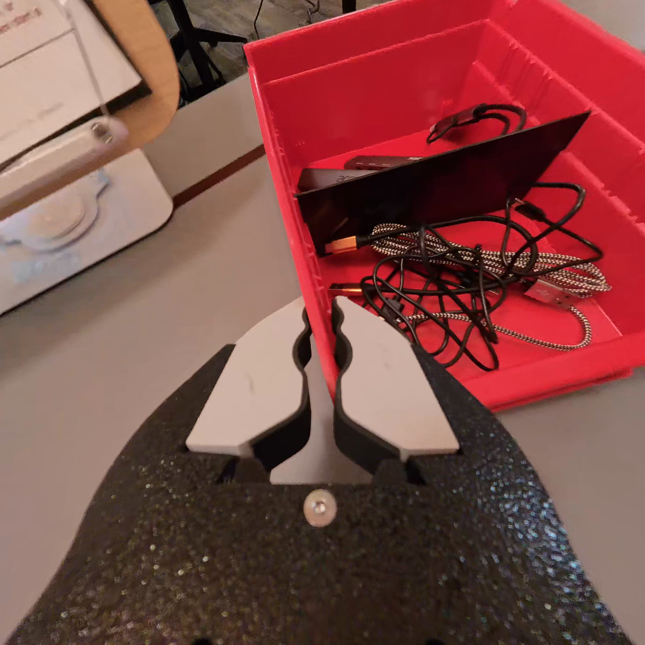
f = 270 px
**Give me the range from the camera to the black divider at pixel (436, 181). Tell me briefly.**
Looks like 18.7 centimetres.

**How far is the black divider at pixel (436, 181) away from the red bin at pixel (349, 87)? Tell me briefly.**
Roughly 13.9 centimetres in a straight line.

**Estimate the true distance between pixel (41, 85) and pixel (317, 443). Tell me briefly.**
Around 28.6 centimetres.

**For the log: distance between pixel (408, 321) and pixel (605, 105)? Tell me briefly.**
roughly 17.7 centimetres

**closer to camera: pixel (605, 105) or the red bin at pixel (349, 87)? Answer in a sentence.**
The nearer one is pixel (605, 105).

